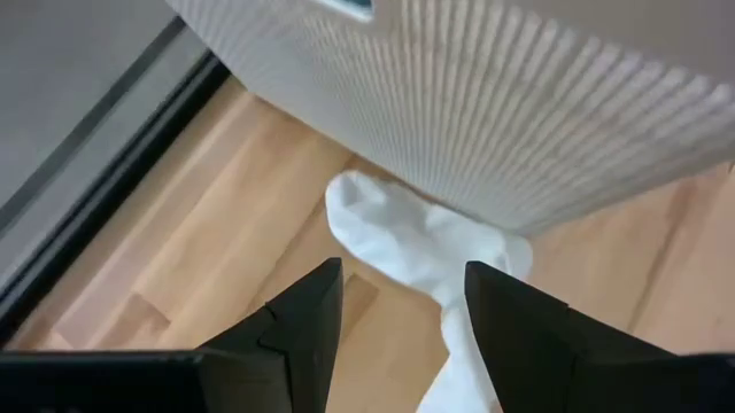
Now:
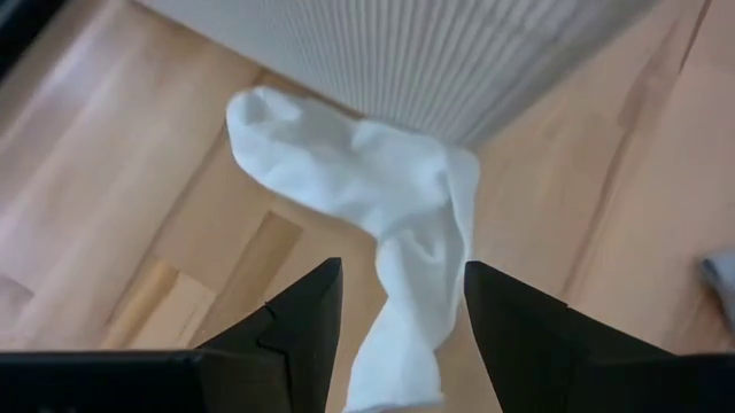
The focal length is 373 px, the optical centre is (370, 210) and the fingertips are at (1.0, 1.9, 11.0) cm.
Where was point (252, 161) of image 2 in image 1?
[345, 235]
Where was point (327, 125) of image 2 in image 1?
[406, 206]
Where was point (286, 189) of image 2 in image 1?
[369, 259]
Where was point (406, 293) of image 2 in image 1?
[467, 354]
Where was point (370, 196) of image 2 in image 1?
[439, 272]
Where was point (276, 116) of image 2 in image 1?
[366, 199]
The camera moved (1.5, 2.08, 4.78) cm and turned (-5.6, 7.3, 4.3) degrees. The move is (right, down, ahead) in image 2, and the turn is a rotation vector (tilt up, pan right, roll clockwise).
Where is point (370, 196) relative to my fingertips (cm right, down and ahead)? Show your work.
In image 1: (439, 272)
Lens distortion: small
Corrected for the turn = (439, 272) rotated by (5.6, -7.3, -4.3) degrees = (393, 231)
Shift in y = 231 - 196 = 35 px
Pixels from centre = 231 - 210 = 21 px
Depth = (focal length * move down - pixels from centre * move ahead) / shift = (373 * 2.08 - 21 * 4.78) / 35 = (775.84 - 100.38) / 35 = 675.46 / 35 = 19.3 cm
Right of the camera = (x - centre x) * depth / focal length = (370 - 370) * 19.3 / 373 = 0.0 cm
Down from the camera = (y - centre y) * depth / focal length = (196 - 210) * 19.3 / 373 = -0.7 cm
Offset = (right, down, depth) - fingertips = (0.0, -0.7, 19.3) - (1.0, 1.9, 11.0) = (-1.0, -2.6, 8.3) cm
Between the fingers? no
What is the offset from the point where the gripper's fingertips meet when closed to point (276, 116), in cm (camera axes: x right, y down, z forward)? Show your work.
In image 1: (366, 199)
Lens distortion: small
Corrected for the turn = (366, 199) rotated by (5.6, -7.3, -4.3) degrees = (316, 164)
Shift in y = 164 - 116 = 48 px
Pixels from centre = 164 - 210 = -46 px
Depth = (focal length * move down - pixels from centre * move ahead) / shift = (373 * 2.08 - (-46) * 4.78) / 48 = (775.84 - (-219.88)) / 48 = 995.72 / 48 = 20.7 cm
Right of the camera = (x - centre x) * depth / focal length = (276 - 370) * 20.7 / 373 = -5.2 cm
Down from the camera = (y - centre y) * depth / focal length = (116 - 210) * 20.7 / 373 = -5.2 cm
Offset = (right, down, depth) - fingertips = (-5.2, -5.2, 20.7) - (1.0, 1.9, 11.0) = (-6.2, -7.1, 9.7) cm
Between the fingers? no
